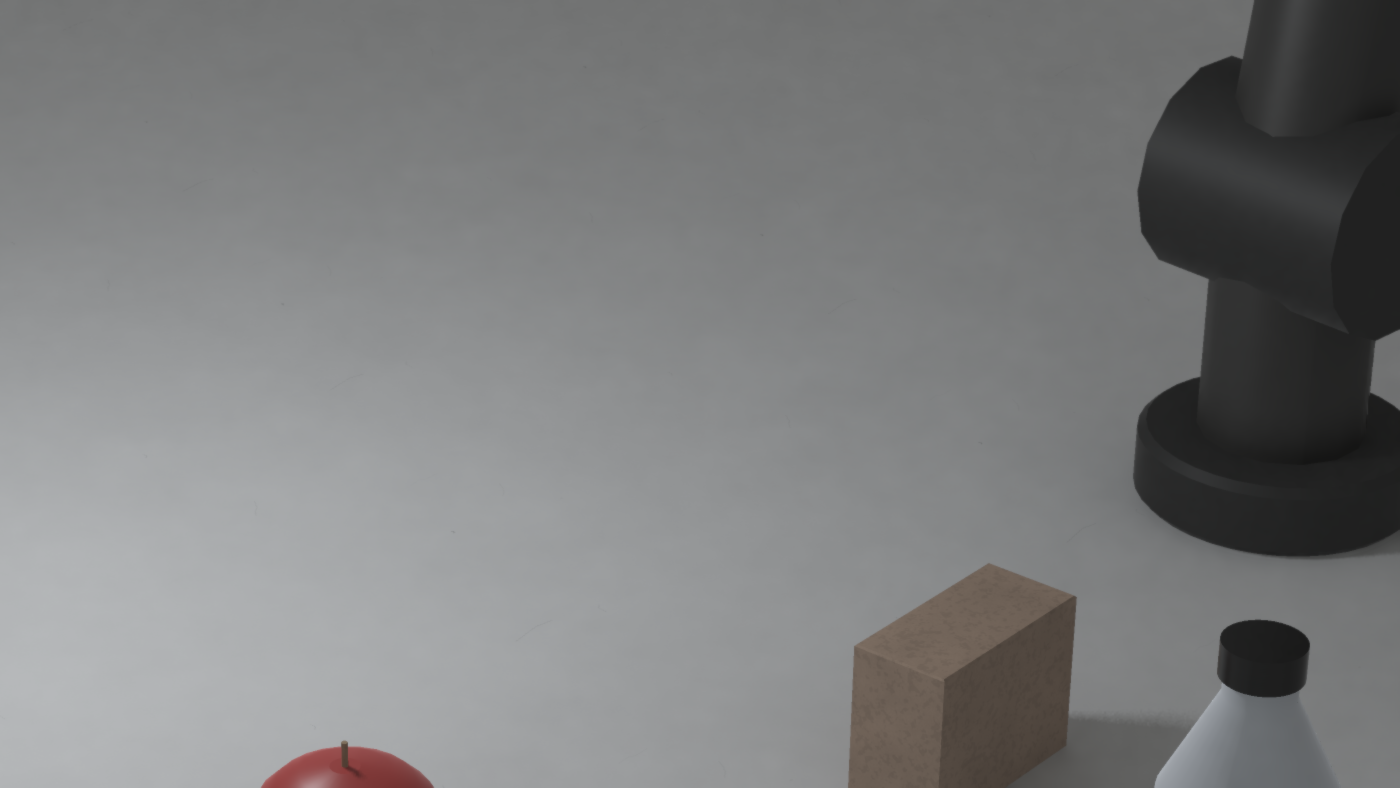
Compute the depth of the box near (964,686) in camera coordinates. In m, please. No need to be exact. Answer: 1.5m
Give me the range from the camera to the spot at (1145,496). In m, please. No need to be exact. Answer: 1.8m
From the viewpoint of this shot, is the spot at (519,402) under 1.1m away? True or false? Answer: False
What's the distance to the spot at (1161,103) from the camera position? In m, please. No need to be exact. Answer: 2.3m
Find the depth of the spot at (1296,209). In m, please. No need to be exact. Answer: 1.7m
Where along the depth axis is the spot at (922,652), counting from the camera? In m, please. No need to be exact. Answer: 1.5m
